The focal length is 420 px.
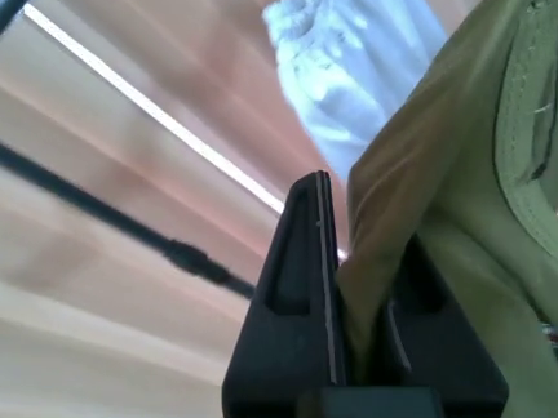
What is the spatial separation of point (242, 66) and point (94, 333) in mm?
552

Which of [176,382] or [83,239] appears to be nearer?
[83,239]

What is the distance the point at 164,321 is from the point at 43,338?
8.39 inches

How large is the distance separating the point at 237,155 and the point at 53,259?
0.344 m

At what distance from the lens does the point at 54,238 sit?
66.8cm

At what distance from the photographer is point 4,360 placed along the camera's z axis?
733 mm

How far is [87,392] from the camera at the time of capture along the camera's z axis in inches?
33.74

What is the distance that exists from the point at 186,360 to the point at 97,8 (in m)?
0.719

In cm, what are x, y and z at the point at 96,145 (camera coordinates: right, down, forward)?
(-27.4, -9.7, 64.6)

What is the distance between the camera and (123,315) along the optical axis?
2.639ft

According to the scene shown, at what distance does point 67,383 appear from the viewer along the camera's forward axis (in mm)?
823

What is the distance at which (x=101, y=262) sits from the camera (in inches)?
28.61

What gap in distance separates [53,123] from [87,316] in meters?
0.355

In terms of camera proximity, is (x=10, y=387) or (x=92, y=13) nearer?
(x=92, y=13)

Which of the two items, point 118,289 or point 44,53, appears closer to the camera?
point 44,53

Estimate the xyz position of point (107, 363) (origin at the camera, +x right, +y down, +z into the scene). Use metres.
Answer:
(-0.334, 0.304, 0.842)

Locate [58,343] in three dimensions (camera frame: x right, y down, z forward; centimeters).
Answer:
(-38.9, 23.9, 76.4)

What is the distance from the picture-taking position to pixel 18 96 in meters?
0.577

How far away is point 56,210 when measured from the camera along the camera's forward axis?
2.143 ft

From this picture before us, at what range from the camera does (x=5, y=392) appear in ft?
2.494

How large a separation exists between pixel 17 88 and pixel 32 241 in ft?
0.751
